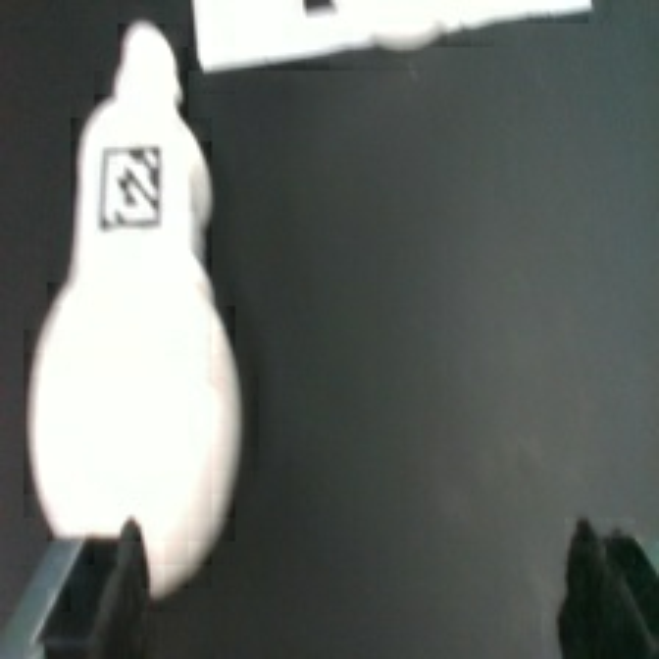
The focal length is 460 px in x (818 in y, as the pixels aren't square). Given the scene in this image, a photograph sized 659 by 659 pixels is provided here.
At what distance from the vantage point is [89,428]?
12.2 cm

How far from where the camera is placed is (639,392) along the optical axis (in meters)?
0.205

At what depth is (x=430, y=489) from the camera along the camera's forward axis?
0.184 m

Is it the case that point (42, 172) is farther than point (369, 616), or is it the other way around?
point (42, 172)

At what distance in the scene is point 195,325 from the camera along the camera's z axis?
0.443 ft

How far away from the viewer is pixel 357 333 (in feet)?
0.642

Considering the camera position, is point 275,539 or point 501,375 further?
point 501,375

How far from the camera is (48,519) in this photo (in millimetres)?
165

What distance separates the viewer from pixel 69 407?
0.123 meters

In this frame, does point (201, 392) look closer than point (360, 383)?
Yes

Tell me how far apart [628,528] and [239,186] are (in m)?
0.181

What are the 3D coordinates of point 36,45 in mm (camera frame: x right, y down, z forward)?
(-133, -70, 208)

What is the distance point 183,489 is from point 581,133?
210 millimetres

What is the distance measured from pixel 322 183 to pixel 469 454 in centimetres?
9.2

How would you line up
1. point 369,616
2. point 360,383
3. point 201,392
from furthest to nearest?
1. point 360,383
2. point 369,616
3. point 201,392

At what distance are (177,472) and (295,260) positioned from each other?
87mm

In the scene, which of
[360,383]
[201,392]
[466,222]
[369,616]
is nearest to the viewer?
[201,392]

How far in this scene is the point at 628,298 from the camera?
21.5cm

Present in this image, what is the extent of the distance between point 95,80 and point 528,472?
20.9 centimetres

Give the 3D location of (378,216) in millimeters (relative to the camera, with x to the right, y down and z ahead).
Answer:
(20, -28, 210)

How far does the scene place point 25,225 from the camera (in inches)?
7.44

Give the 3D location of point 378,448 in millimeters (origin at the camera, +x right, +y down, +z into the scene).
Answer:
(17, 28, 185)

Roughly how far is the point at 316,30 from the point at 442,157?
0.071m
